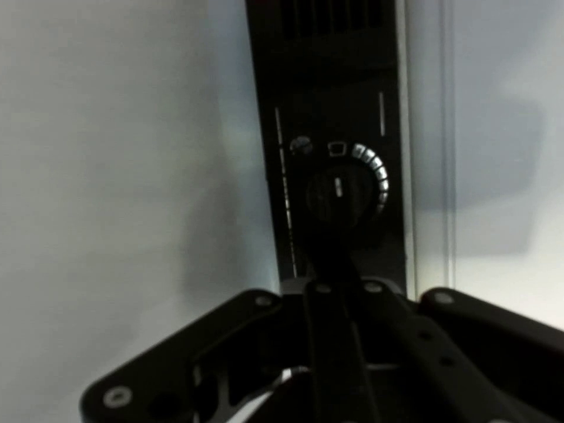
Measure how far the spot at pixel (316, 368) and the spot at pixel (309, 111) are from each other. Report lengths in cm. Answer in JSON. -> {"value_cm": 9.6}
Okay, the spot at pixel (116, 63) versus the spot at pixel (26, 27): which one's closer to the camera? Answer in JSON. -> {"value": "spot at pixel (26, 27)"}
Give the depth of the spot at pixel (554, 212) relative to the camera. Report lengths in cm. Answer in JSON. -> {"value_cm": 16.9}
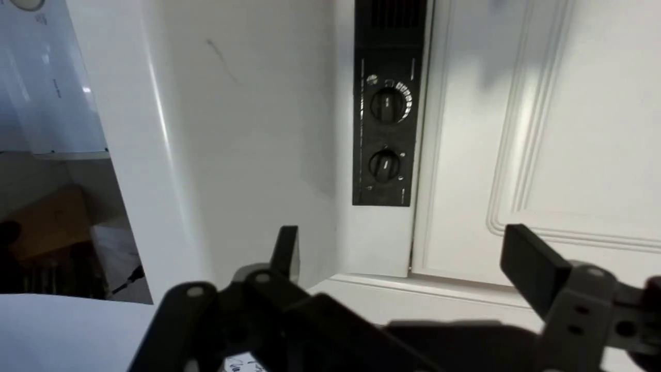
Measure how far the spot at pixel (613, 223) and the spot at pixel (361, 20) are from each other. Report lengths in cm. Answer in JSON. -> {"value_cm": 25.9}
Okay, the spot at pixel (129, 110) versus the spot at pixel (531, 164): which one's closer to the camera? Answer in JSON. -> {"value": "spot at pixel (129, 110)"}
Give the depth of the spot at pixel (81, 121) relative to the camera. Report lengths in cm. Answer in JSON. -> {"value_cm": 64.3}
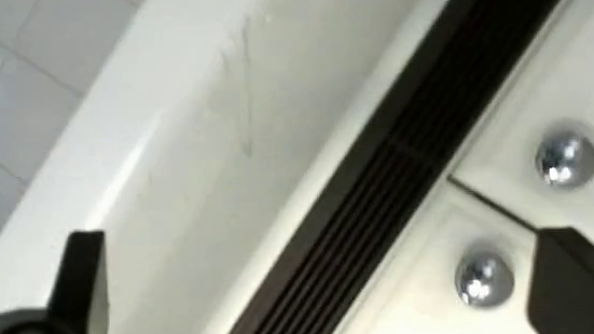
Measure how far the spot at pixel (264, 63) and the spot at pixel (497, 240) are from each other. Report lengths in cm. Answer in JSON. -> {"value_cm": 19.1}
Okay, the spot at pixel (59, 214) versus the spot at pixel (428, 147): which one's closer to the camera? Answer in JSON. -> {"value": "spot at pixel (59, 214)"}
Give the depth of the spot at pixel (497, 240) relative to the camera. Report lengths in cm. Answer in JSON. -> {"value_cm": 46.1}
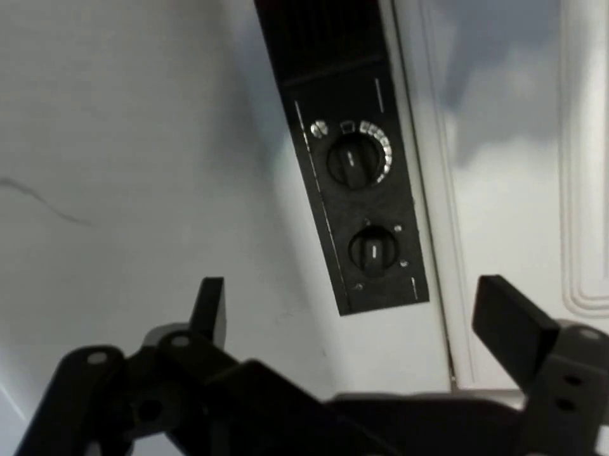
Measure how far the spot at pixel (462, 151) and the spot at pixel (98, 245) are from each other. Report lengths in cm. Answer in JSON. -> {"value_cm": 17.0}
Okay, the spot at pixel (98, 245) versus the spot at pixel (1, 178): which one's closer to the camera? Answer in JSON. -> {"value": "spot at pixel (1, 178)"}
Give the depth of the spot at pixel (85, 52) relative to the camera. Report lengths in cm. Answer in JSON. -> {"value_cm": 14.6}
